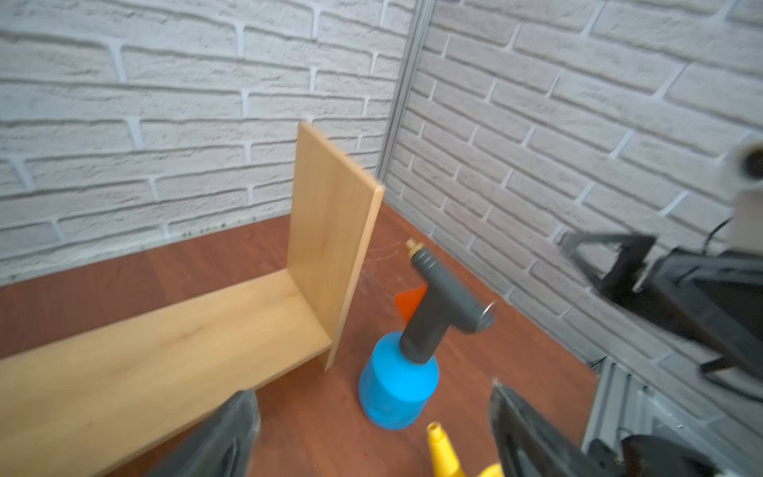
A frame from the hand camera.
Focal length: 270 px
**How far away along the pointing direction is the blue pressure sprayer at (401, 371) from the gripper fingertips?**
0.163 metres.

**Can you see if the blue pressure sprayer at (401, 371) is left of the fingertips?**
No.

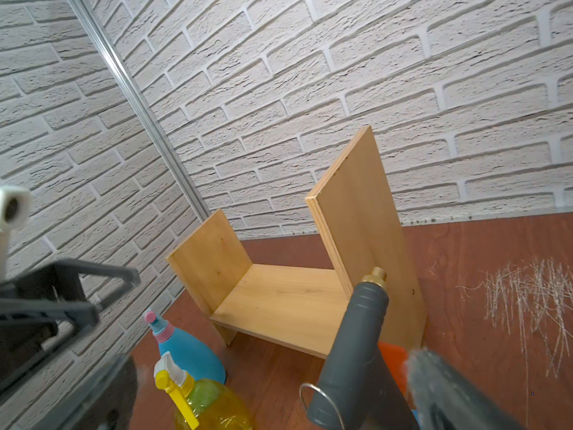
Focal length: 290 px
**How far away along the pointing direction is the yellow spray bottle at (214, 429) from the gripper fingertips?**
0.159 metres.

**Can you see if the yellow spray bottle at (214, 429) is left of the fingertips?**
Yes.

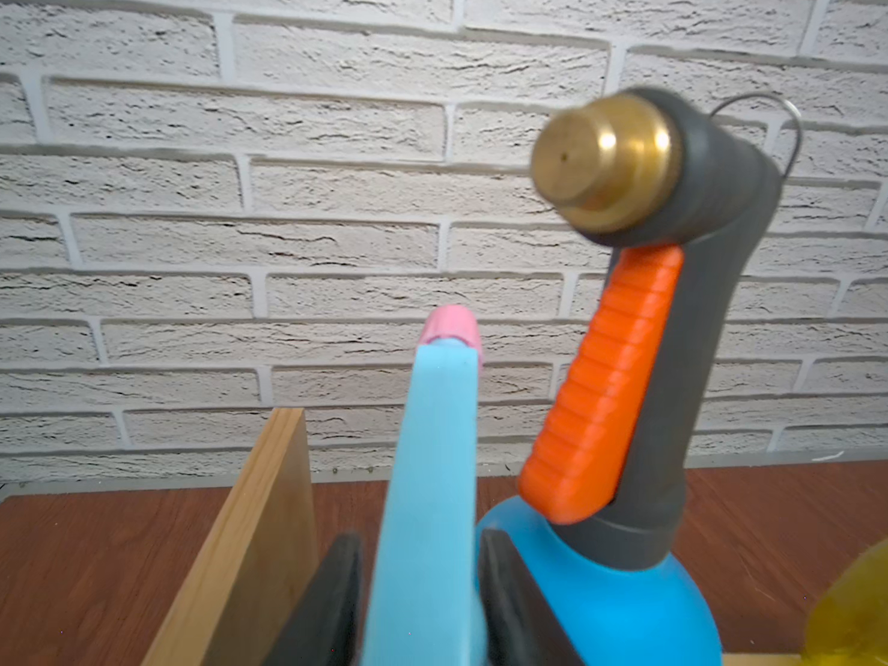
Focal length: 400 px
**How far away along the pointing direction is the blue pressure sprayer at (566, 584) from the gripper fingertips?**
0.011 metres.

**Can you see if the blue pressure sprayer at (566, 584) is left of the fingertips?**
No.

